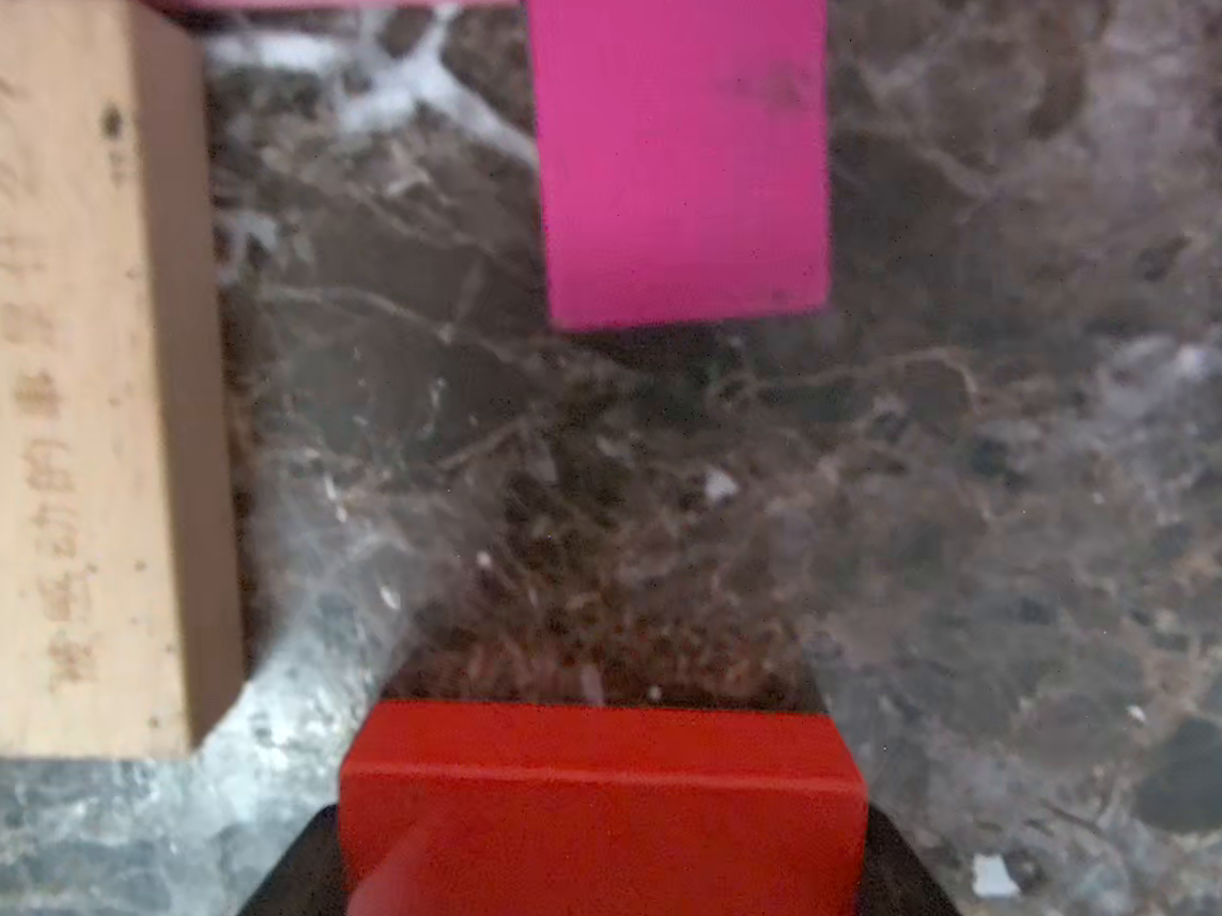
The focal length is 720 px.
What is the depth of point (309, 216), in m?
0.085
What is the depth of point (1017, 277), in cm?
8.8
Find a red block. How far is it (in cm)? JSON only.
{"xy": [578, 854], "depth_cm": 8.3}
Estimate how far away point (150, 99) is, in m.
0.072
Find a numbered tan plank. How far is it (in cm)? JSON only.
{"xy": [36, 93], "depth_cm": 6.9}
